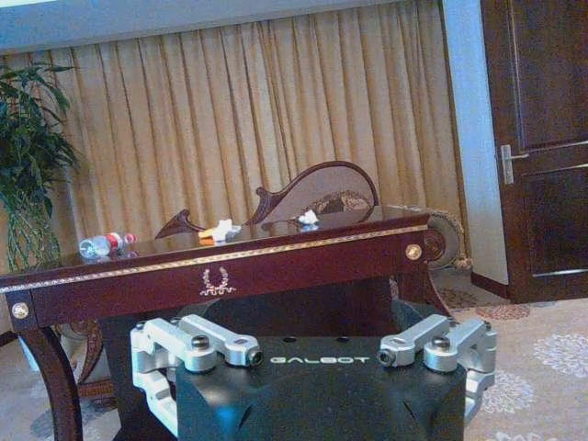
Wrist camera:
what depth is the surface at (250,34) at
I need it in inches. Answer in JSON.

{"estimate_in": 117.4}

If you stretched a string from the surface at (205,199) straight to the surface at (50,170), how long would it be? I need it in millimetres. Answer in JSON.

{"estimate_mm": 1143}

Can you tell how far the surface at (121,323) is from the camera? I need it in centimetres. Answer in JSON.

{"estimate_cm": 134.6}

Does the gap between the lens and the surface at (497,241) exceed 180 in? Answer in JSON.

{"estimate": false}

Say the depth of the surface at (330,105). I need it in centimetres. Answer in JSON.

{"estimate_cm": 309.7}

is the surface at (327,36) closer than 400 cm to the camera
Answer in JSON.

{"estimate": true}

